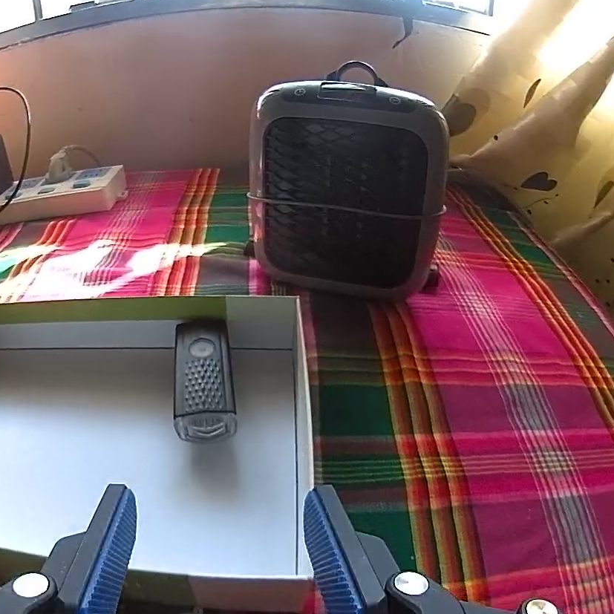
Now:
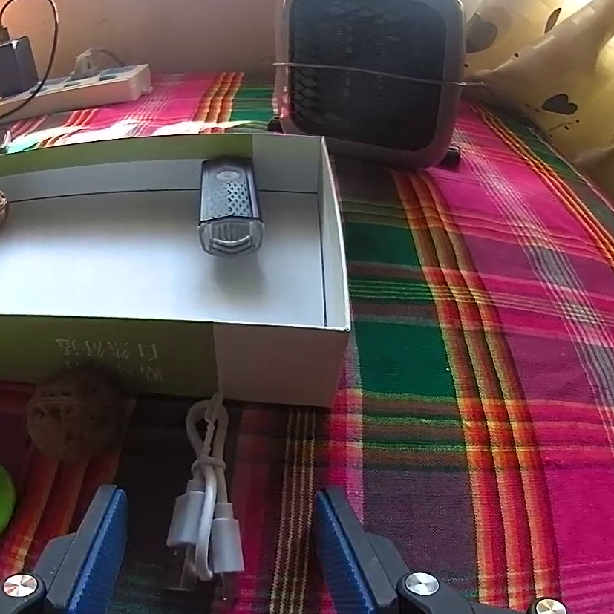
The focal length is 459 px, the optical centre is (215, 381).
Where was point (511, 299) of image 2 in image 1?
[483, 462]
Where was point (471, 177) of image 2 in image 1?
[450, 300]
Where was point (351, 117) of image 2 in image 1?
[329, 255]
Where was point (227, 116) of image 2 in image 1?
[203, 235]
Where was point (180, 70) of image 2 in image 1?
[156, 167]
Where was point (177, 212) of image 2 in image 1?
[153, 379]
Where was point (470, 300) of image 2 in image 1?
[440, 473]
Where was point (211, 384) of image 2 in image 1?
[191, 602]
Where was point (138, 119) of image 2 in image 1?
[113, 239]
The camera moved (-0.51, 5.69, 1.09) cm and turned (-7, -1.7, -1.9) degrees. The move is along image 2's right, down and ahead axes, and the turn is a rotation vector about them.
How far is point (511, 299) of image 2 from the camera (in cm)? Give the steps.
Match in image 1: (483, 462)
Lens distortion: too large to triangulate
Estimated depth ~ 17.6 cm
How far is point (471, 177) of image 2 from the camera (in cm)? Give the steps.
Match in image 1: (450, 300)
Lens distortion: too large to triangulate
Estimated depth ~ 25.6 cm
